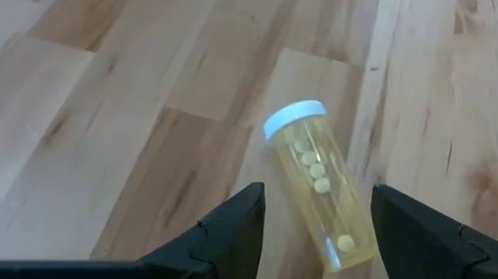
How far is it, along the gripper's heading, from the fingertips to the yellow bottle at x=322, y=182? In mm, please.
25 millimeters

